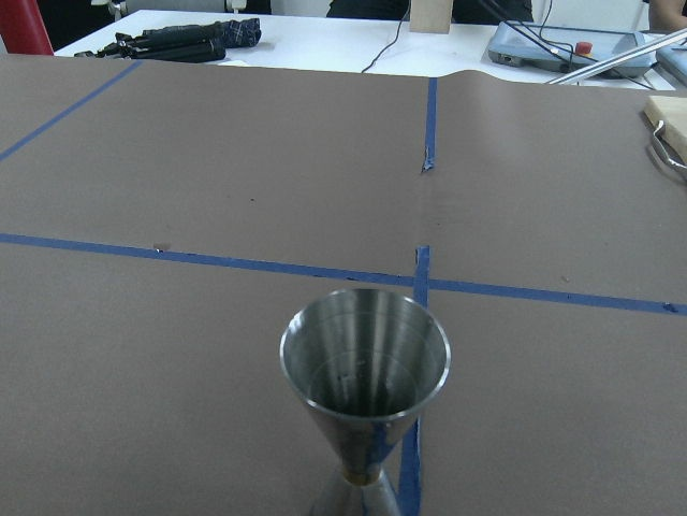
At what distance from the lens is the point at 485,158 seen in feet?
1.553

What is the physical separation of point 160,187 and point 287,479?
0.294 m

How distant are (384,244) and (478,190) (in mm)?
114

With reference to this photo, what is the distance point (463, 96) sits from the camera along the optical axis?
1.944ft

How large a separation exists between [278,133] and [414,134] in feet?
0.462

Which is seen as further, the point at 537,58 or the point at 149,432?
the point at 537,58

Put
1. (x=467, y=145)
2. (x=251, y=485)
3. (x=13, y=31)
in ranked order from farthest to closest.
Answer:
(x=13, y=31) → (x=467, y=145) → (x=251, y=485)

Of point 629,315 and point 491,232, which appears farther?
point 491,232

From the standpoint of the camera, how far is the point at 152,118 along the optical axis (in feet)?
1.789

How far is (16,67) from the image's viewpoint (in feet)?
2.231

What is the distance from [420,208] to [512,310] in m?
0.125

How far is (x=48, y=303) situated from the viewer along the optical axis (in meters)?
0.322

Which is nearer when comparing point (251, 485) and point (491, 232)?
point (251, 485)

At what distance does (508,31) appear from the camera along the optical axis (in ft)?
3.509

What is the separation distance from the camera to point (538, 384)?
0.272 m

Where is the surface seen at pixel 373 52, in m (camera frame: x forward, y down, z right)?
(1.060, -0.443, 0.061)

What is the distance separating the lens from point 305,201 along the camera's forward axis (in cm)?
41.6

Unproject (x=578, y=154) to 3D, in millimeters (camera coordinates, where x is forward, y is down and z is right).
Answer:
(481, -103, 226)

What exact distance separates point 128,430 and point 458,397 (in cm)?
17.1

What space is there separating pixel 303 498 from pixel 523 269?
21.5cm

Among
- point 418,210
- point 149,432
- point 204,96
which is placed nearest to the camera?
point 149,432

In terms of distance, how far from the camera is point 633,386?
10.66 inches

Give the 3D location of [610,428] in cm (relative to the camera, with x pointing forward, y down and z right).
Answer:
(25.1, 8.4, 13.4)
